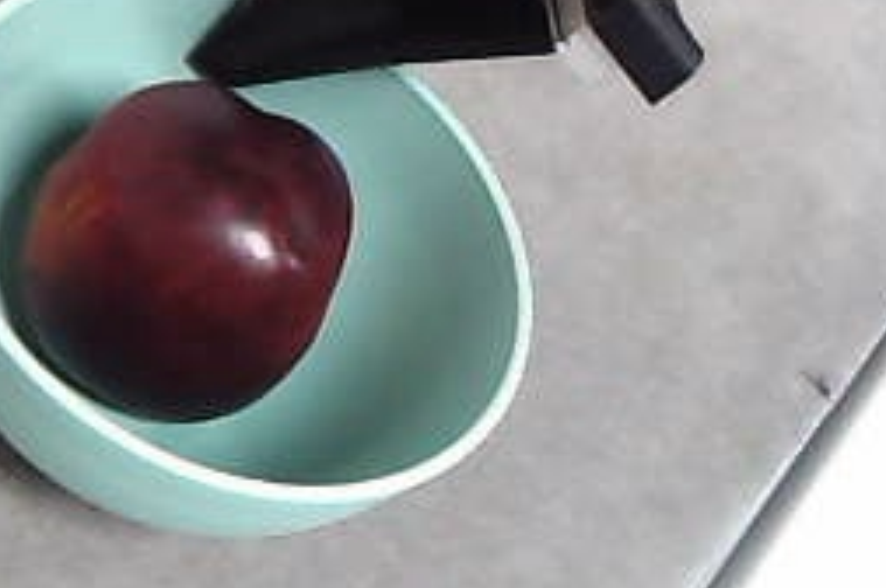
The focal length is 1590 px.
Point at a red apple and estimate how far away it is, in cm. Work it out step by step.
Pixel: (190, 225)
Edges: (43, 190), (323, 317)
Size in the image = √((323 - 43)² + (317 - 190)²) = 307 px
Real size ≈ 5.9 cm
Depth = focal length · real size / size in the image = 1590 · 5.9 / 307 = 30.6 cm
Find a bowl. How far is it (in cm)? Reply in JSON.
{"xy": [411, 372], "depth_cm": 32.6}
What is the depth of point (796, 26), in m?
0.470
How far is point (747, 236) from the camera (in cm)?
42.9
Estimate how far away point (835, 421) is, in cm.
42.0
